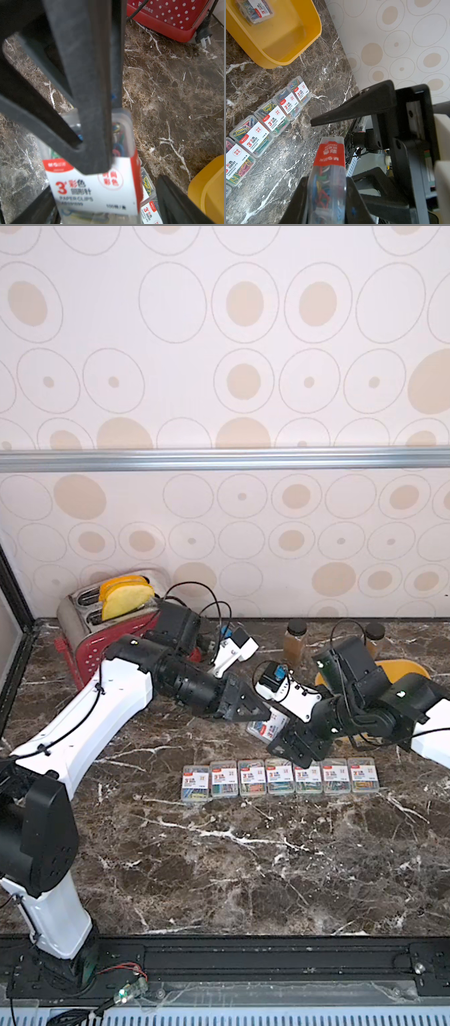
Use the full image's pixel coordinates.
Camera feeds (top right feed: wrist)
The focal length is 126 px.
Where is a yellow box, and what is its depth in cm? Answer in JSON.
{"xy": [284, 39], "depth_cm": 34.5}
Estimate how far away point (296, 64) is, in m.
0.376
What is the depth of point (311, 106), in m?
0.407
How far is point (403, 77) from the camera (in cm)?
62.8
